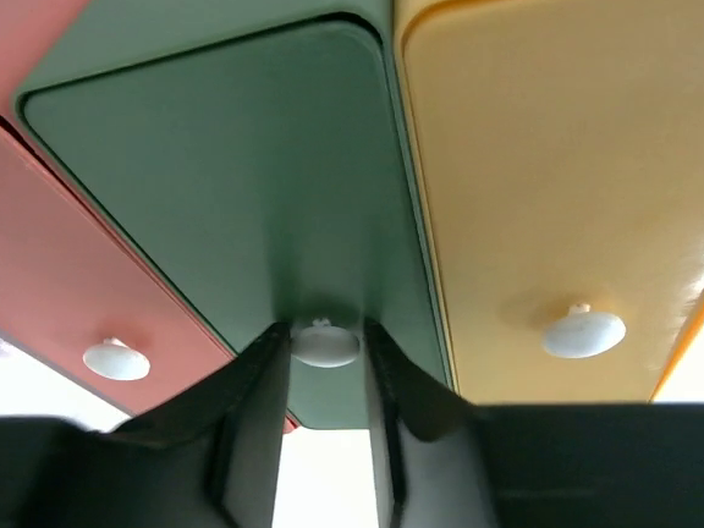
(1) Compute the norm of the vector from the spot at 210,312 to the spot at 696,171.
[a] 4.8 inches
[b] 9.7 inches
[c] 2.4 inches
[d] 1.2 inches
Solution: a
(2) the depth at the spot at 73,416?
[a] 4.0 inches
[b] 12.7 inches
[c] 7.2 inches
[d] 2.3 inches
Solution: c
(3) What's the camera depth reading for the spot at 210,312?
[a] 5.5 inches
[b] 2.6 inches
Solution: a
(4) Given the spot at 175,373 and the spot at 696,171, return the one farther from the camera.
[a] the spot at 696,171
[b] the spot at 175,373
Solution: b
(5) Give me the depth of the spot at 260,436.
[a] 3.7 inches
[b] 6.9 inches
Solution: a
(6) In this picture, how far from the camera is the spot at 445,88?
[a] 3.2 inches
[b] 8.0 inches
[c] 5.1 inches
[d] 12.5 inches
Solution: a
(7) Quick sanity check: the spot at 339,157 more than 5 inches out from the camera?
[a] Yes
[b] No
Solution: b
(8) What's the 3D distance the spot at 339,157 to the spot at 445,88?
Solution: 1.0 inches
